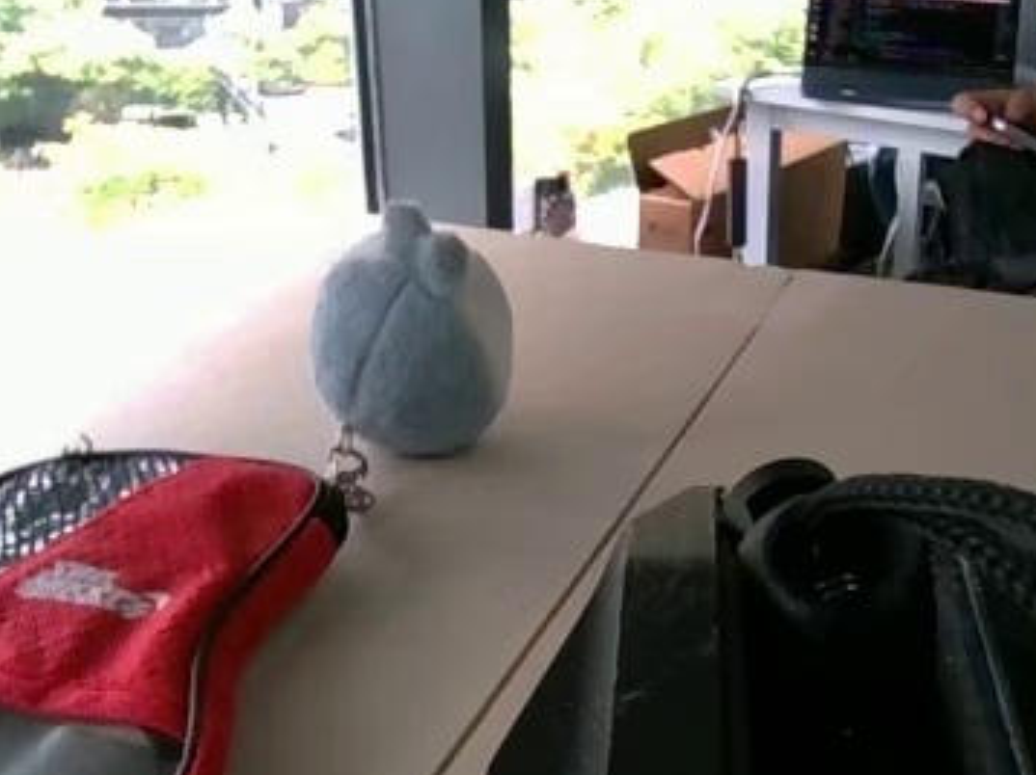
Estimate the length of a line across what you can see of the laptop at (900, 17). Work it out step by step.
Actual span ≈ 21.5 cm
Edge pixels: (811, 10), (1019, 28)
Span in pixels = √((1019 - 811)² + (28 - 10)²) = 209 px
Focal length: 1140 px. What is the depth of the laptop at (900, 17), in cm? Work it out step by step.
Distance = focal length × actual span / span in pixels = 1140 × 21.5 / 209 = 117.3 cm
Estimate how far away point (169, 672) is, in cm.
25.4
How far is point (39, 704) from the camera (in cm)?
24.5
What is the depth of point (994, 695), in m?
0.064
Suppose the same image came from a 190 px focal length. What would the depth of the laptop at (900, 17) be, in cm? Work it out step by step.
Distance = focal length × actual span / span in pixels = 190 × 21.5 / 209 = 19.5 cm
